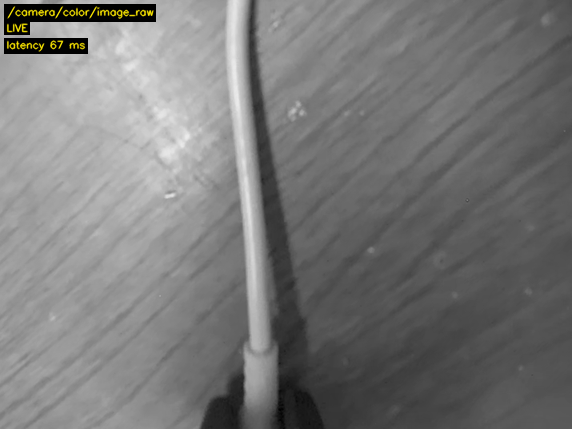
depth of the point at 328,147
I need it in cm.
8.4 centimetres, roughly.
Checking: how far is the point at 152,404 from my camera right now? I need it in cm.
I'd estimate 10.7 centimetres.
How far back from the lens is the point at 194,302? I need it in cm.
Roughly 9.7 centimetres from the viewpoint.
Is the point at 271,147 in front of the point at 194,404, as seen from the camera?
Yes.
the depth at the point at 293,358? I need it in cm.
Maybe 9.9 centimetres.
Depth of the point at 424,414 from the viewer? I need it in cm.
Roughly 10.0 centimetres from the viewpoint.
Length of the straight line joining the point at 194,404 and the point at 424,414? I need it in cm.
About 4.1 centimetres apart.
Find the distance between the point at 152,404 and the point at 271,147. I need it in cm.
It comes to 5.3 centimetres.
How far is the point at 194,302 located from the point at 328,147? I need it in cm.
About 3.6 centimetres.
